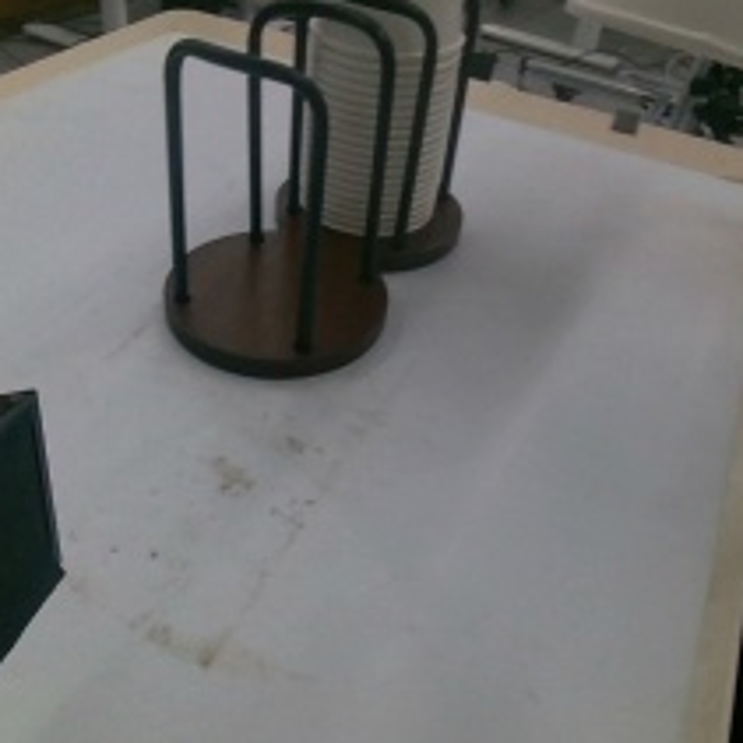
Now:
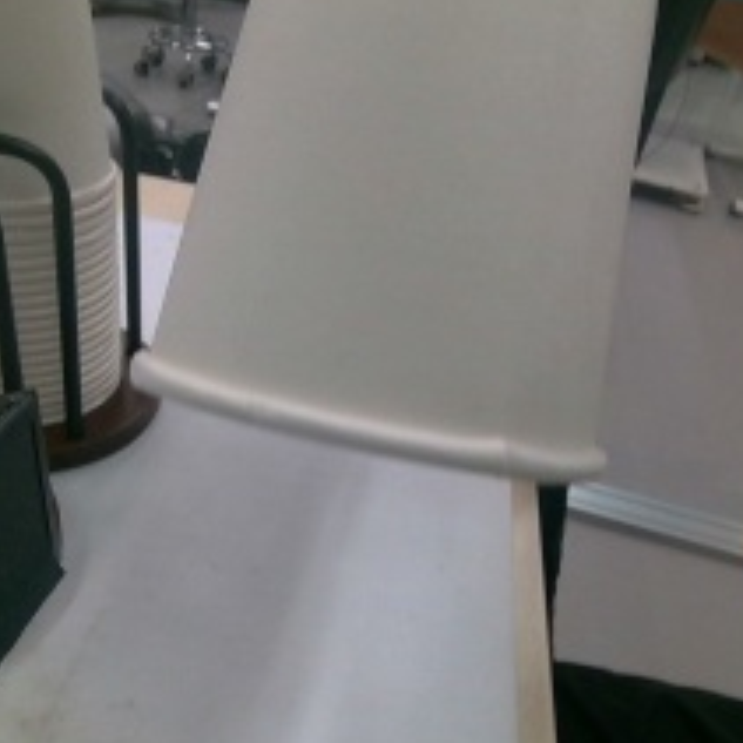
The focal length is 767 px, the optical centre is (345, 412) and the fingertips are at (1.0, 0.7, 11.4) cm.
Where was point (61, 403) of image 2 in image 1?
[393, 220]
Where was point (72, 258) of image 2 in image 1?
[427, 102]
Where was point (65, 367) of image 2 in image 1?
[403, 191]
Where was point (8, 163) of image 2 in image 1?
[400, 22]
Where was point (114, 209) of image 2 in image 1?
[454, 72]
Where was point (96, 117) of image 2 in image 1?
out of view
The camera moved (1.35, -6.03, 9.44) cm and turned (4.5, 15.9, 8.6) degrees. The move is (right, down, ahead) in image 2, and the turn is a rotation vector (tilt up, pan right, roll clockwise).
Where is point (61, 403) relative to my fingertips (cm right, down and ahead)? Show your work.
In image 1: (393, 220)
Lens distortion: small
With the camera's turn undone = (393, 220) rotated by (-4.5, -15.9, -8.6) degrees = (154, 290)
Shift in y = 290 - 403 = -113 px
Pixels from centre = 290 - 412 = -122 px
Depth = (focal length * move down - pixels from centre * move ahead) / shift = (767 * (-6.03) - (-122) * 9.44) / (-113) = (-4625.01 - (-1151.68)) / (-113) = -3473.33 / (-113) = 30.7 cm
Right of the camera = (x - centre x) * depth / focal length = (61 - 345) * 30.7 / 767 = -11.4 cm
Down from the camera = (y - centre y) * depth / focal length = (403 - 412) * 30.7 / 767 = -0.4 cm
From the fingertips = (right, down, depth) - fingertips = (-11.4, -0.4, 30.7) - (1.0, 0.7, 11.4) = (-12.4, -1.1, 19.3) cm
Between the fingers? no
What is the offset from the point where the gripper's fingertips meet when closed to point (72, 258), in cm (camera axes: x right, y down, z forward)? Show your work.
In image 1: (427, 102)
Lens distortion: small
With the camera's turn undone = (427, 102) rotated by (-4.5, -15.9, -8.6) degrees = (171, 173)
Shift in x = 171 - 72 = 99 px
Pixels from centre = 171 - 345 = -174 px
Depth = (focal length * move right - pixels from centre * move ahead) / shift = (767 * 1.35 - (-174) * 9.44) / 99 = (1035.45 - (-1642.56)) / 99 = 2678.01 / 99 = 27.1 cm
Right of the camera = (x - centre x) * depth / focal length = (72 - 345) * 27.1 / 767 = -9.6 cm
Down from the camera = (y - centre y) * depth / focal length = (258 - 412) * 27.1 / 767 = -5.4 cm
From the fingertips = (right, down, depth) - fingertips = (-9.6, -5.4, 27.1) - (1.0, 0.7, 11.4) = (-10.6, -6.1, 15.7) cm
Between the fingers? no
